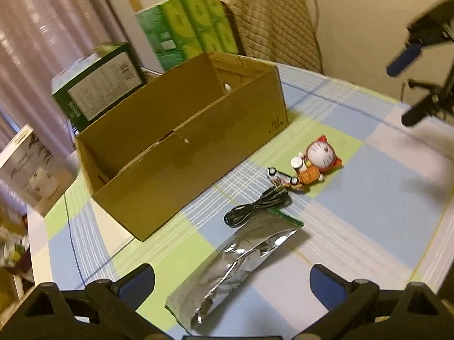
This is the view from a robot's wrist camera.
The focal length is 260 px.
Query: Looking at the crumpled silver foil pouch @ (236,269), how wide is it in cm? Reply in plain English.
Result: 5 cm, roughly.
Query: Nearer to camera: the open brown cardboard box @ (185,145), or the crumpled silver foil pouch @ (236,269)? Reply in plain English.
Result: The crumpled silver foil pouch is nearer.
Query: What depth would a depth sensor at the camera report for the small dark toy @ (282,178) in cm? Reply in plain English.
Result: Around 36 cm.
